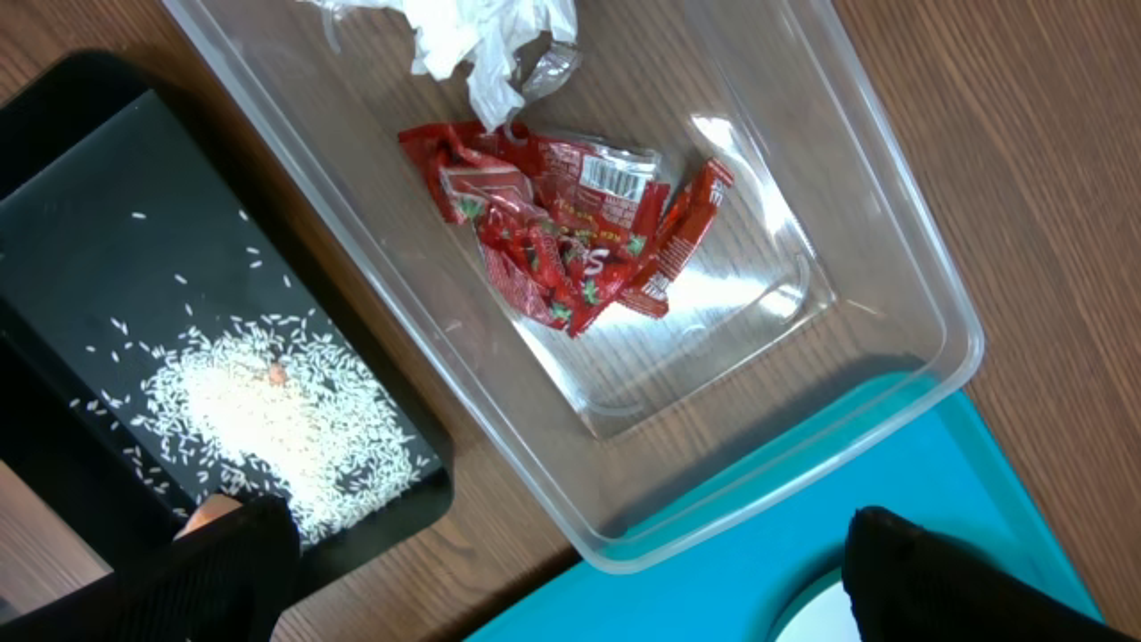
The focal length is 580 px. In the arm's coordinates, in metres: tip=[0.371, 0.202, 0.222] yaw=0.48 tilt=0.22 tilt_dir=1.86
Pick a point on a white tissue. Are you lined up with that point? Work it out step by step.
White tissue: pixel (469, 29)
Spot straight below the gripper: (553, 294)
Offset right in the picture ≈ -0.035 m
Offset up in the picture ≈ 0.115 m
Picture right, in the arm's axes = (cos(yaw), sin(yaw)) = (cos(0.48), sin(0.48)) = (0.887, 0.462)
Picture up, in the arm's axes = (-sin(yaw), cos(yaw)) = (-0.462, 0.887)
Move = offset right · picture right + offset up · picture up = -0.035 · (0.887, 0.462) + 0.115 · (-0.462, 0.887) = (-0.084, 0.086) m
Goal = tip + move = (0.371, 0.202) + (-0.084, 0.086) = (0.287, 0.288) m
Distance to move = √((-0.084)² + 0.086²) = 0.120 m
Lined up (within 0.02 m)? 0.120 ≥ 0.02, so no
